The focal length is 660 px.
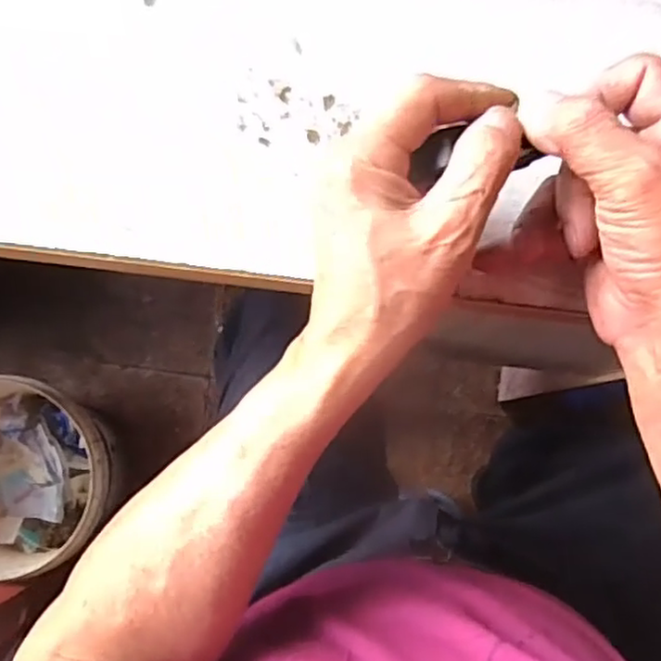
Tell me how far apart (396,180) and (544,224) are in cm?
8.4

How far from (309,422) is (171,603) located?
0.113 m

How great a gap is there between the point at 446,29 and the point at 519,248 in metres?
0.133

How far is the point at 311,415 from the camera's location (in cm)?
28.9

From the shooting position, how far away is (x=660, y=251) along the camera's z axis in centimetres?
26.9

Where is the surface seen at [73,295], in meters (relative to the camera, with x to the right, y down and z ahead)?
(-0.420, -0.048, 1.055)

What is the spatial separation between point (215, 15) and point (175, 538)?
27.1 cm

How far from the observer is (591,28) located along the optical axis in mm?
387

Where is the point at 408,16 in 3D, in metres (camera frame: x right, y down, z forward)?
(0.038, -0.160, 0.379)

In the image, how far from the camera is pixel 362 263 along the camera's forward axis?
27.7 cm

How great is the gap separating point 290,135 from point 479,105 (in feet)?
0.364

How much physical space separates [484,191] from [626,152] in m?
0.053

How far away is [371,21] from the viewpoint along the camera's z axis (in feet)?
1.241

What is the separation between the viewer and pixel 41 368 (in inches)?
42.30

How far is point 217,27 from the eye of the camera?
1.210 feet

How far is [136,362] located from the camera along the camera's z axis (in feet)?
3.530

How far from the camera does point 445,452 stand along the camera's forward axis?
1.136 m

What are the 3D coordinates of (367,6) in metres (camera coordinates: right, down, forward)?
(0.017, -0.167, 0.380)
